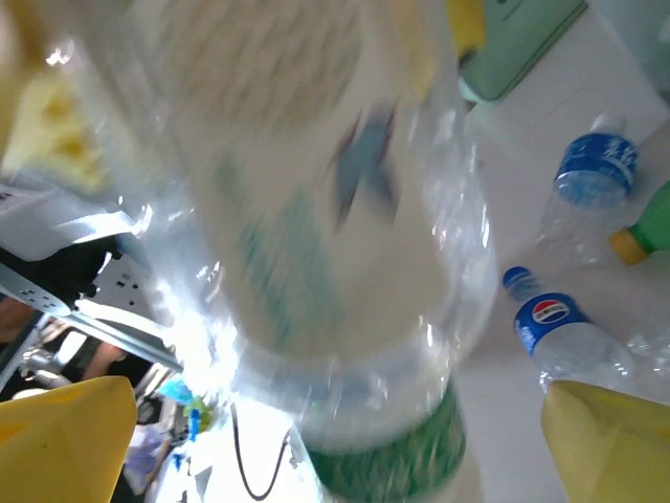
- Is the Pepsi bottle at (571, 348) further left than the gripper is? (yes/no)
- No.
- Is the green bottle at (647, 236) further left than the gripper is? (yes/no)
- No.
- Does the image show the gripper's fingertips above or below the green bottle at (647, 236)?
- Below.
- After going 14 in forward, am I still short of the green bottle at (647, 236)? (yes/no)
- No.
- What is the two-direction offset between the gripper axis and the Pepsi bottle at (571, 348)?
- 6.8 in to the right, 5.0 in down.
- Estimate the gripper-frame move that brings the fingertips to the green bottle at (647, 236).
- 9.7 in to the right, 2.5 in down, 9.0 in forward.
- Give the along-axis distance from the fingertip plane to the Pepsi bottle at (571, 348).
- 6.7 in.
